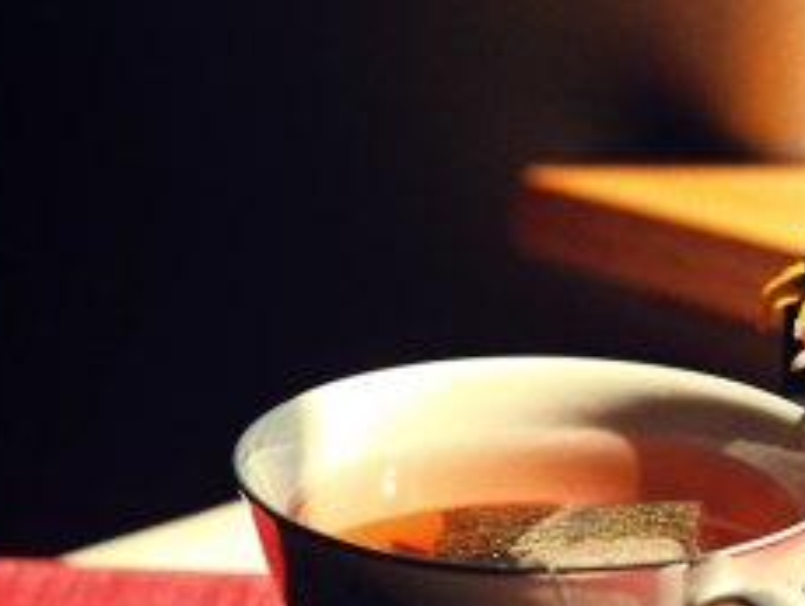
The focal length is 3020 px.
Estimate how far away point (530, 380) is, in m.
0.562
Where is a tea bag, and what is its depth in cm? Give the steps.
Position in the image: (572, 534)
Endpoints: (439, 541), (698, 530)
Apparent size = √((698 - 439)² + (541 - 530)²) = 259 px
Real size ≈ 4.4 cm
Depth = focal length × real size / apparent size = 3020 × 4.4 / 259 = 51.3 cm
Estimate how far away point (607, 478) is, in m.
0.554
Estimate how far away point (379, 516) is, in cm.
53.1
